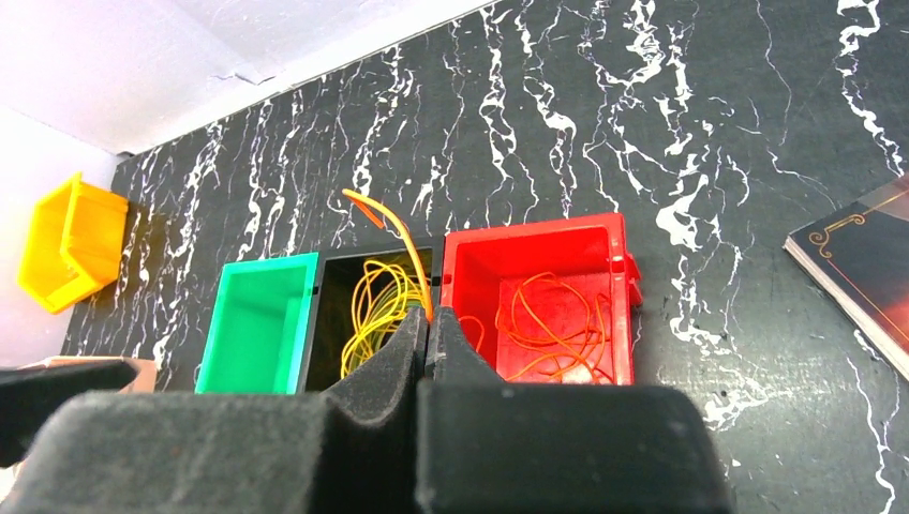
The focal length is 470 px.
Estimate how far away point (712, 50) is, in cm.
36.3
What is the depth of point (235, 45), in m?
0.601
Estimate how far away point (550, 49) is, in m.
0.440
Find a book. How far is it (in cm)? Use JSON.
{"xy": [850, 248], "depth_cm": 26.7}
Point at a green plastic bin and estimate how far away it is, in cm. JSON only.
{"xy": [259, 316], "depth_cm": 45.9}
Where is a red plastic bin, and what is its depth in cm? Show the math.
Position in the image: (572, 248)
Opposite edges: (441, 298), (641, 298)
Apparent size = 641 - 441 = 200 px
Actual size: about 13.2 cm
Depth = focal length * actual size / apparent size = 470 * 13.2 / 200 = 31.0 cm
